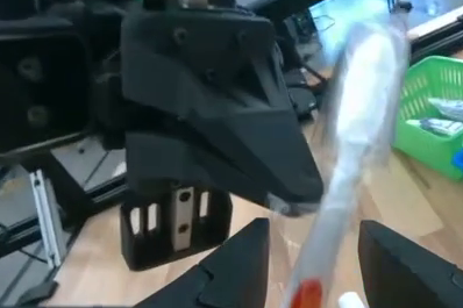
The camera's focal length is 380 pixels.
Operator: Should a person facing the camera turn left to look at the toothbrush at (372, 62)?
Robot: yes
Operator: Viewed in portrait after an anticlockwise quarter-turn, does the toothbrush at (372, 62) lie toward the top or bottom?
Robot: top
